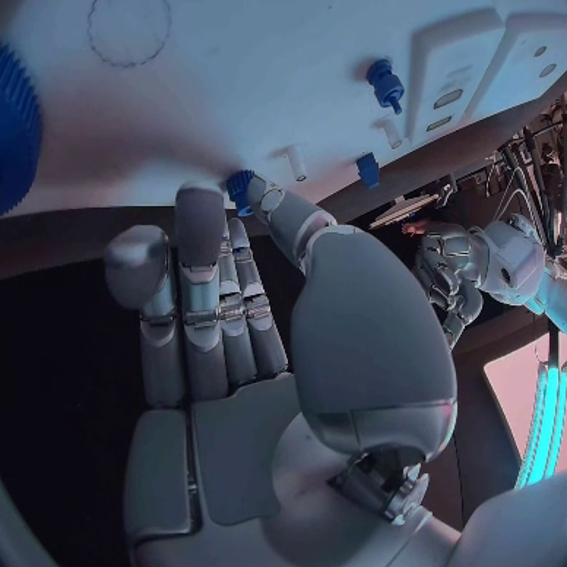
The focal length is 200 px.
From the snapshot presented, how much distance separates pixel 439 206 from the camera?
45.71 inches

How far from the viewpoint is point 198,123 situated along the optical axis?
0.227ft

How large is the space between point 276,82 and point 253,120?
0.84 inches

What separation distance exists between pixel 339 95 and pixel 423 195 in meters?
1.65

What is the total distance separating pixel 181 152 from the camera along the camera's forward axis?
0.08 m

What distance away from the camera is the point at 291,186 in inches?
6.92

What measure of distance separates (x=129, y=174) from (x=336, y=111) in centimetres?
11.6

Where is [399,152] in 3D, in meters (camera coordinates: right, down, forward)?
(0.133, -0.118, 0.179)

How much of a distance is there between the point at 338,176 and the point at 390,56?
138mm

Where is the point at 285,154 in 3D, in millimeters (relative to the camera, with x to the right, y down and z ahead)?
(1, -70, 121)

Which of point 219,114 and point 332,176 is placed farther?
point 332,176

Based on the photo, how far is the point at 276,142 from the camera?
10.6cm

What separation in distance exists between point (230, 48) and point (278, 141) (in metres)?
0.06

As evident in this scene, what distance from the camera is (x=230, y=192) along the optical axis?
12.5 centimetres

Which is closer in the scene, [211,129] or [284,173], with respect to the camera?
[211,129]

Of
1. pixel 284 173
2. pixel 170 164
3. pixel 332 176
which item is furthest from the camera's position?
pixel 332 176

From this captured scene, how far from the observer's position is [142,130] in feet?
0.19

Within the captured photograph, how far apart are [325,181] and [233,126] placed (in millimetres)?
141

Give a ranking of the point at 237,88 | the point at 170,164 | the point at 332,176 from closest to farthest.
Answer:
the point at 237,88, the point at 170,164, the point at 332,176

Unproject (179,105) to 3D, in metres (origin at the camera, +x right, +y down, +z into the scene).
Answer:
(-0.041, -0.053, 0.056)

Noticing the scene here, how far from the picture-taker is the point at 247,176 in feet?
0.39

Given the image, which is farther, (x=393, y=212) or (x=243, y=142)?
(x=393, y=212)

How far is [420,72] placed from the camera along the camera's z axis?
62mm
